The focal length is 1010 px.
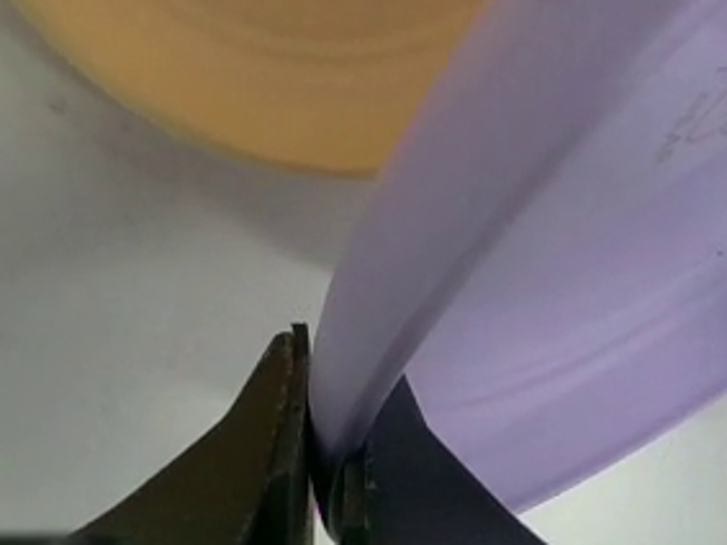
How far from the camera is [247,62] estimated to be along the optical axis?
0.19 m

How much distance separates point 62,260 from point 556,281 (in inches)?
3.79

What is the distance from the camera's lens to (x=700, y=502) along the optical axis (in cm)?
42.3

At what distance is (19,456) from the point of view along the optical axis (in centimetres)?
21.4

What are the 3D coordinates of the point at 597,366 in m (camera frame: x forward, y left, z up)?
(0.213, -0.050, -0.020)

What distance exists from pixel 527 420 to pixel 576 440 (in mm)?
15

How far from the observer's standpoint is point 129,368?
22.1 cm

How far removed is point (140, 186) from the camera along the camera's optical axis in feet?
0.67

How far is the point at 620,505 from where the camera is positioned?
381 millimetres

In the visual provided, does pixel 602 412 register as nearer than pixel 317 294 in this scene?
Yes

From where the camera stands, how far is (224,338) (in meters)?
0.23

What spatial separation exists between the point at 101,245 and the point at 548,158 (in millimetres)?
138

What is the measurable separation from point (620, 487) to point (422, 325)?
11.89 inches

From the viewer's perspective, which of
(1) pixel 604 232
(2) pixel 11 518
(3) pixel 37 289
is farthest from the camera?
(2) pixel 11 518

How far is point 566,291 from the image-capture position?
7.30 inches

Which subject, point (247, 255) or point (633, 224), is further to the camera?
point (247, 255)

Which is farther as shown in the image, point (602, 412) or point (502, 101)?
point (602, 412)

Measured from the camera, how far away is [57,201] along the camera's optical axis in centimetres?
19.4

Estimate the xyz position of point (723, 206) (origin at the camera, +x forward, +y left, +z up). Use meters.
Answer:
(0.197, -0.071, 0.013)

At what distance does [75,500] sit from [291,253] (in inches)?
2.90

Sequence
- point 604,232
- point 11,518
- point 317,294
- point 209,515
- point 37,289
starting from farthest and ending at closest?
point 317,294, point 11,518, point 37,289, point 604,232, point 209,515

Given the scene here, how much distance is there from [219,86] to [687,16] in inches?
4.84

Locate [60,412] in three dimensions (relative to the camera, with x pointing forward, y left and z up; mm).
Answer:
(216, 64, -30)
